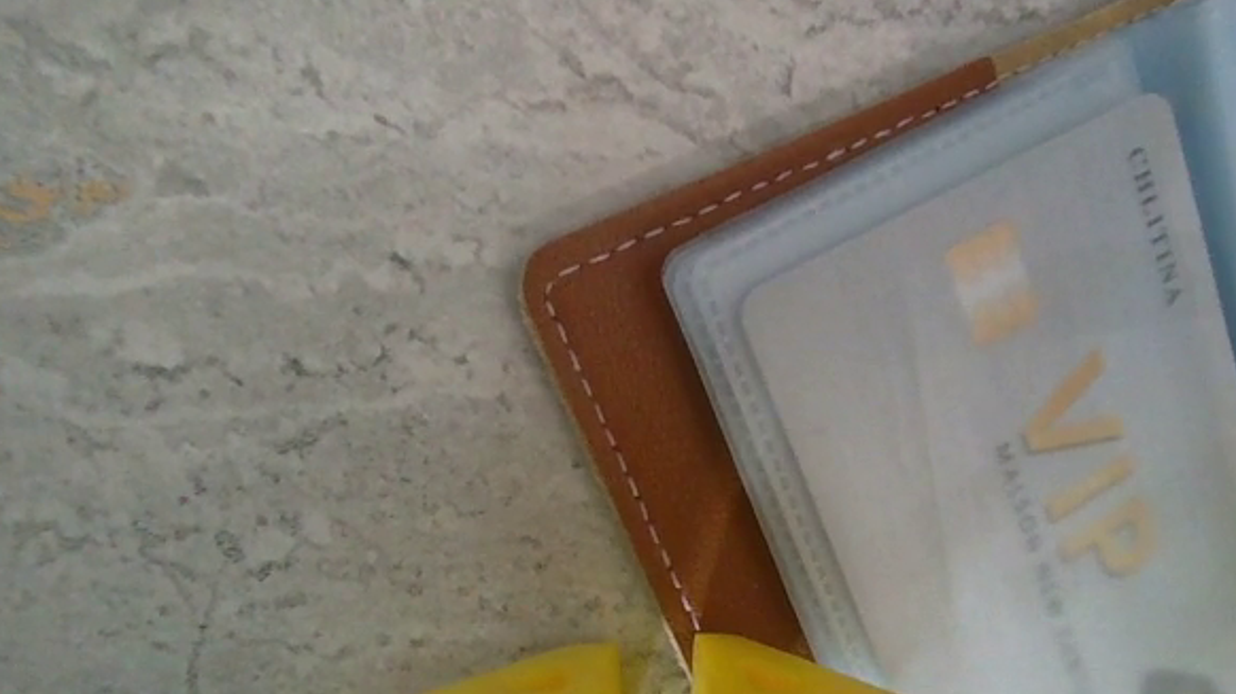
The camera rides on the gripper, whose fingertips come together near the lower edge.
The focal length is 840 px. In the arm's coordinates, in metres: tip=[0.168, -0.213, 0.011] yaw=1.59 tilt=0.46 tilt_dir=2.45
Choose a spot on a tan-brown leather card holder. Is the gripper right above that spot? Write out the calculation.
Tan-brown leather card holder: pixel (631, 389)
Spot straight below the gripper: (649, 677)
Offset right in the image ≈ -0.003 m
Offset up in the image ≈ 0.033 m
Image right, in the arm's axes = (cos(yaw), sin(yaw)) = (cos(1.59), sin(1.59)) = (-0.019, 1.000)
Image up, in the arm's axes = (-sin(yaw), cos(yaw)) = (-1.000, -0.019)
Move = offset right · image right + offset up · image up = -0.003 · (-0.019, 1.000) + 0.033 · (-1.000, -0.019) = (-0.033, -0.004) m
Goal = tip + move = (0.168, -0.213) + (-0.033, -0.004) = (0.135, -0.217) m
Distance to move = √((-0.033)² + (-0.004)²) = 0.033 m
Lined up (within 0.02 m)? 0.033 ≥ 0.02, so no
